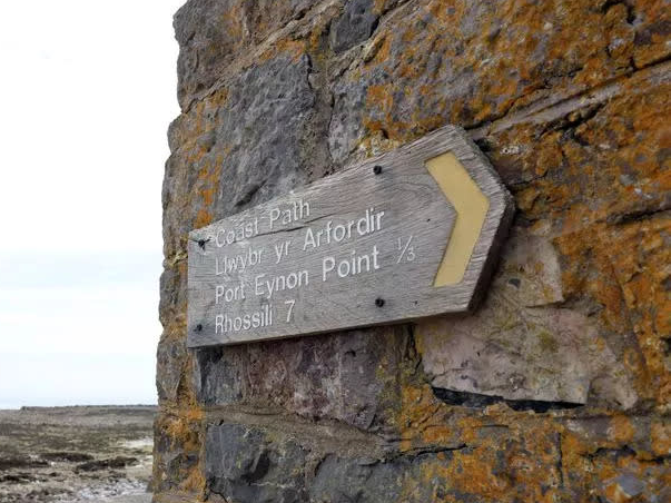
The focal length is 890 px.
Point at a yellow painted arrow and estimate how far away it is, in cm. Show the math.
Pixel: (463, 215)
Endpoints: (454, 154), (460, 282)
Apparent span = sqrt((460 - 454)^2 + (282 - 154)^2) = 128 px
Actual span: about 16.5 cm
Depth = focal length * actual span / apparent span = 890 * 16.5 / 128 = 114.7 cm
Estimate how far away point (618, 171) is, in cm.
102.0
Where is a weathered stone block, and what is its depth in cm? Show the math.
Pixel: (524, 337)
Endpoints: (420, 322), (618, 360)
Apparent span = sqrt((618 - 420)^2 + (360 - 322)^2) = 202 px
Actual span: about 24.8 cm
Depth = focal length * actual span / apparent span = 890 * 24.8 / 202 = 109.3 cm
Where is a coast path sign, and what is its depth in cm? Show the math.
Pixel: (354, 248)
Endpoints: (189, 304), (510, 195)
Apparent span = sqrt((510 - 189)^2 + (304 - 195)^2) = 339 px
Actual span: about 48.9 cm
Depth = focal length * actual span / apparent span = 890 * 48.9 / 339 = 128.4 cm
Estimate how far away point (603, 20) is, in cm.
104.7
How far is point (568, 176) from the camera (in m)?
1.062
